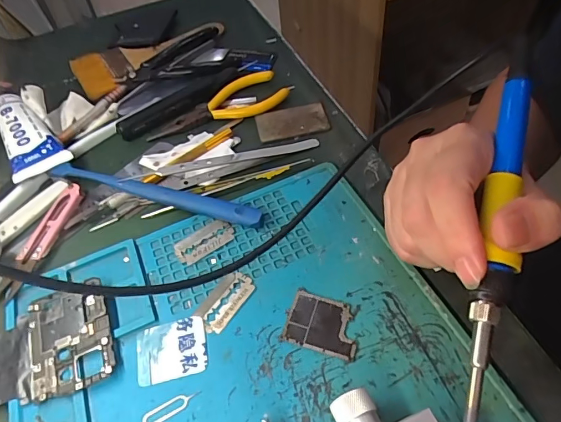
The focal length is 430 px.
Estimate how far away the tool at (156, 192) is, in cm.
32.2
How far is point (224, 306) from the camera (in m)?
0.27
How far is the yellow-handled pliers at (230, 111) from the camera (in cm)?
39.1
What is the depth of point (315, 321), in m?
0.25
